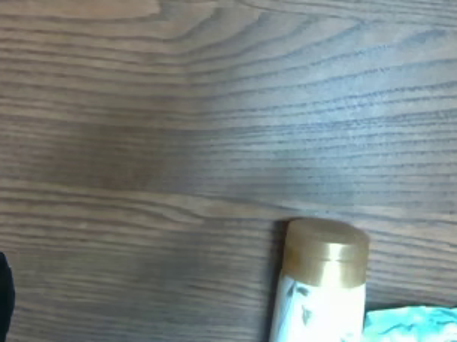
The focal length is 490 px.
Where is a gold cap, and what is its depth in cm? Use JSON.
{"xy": [326, 247], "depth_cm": 26.0}
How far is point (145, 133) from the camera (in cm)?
30.6
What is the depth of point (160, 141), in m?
0.306
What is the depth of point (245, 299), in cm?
30.2
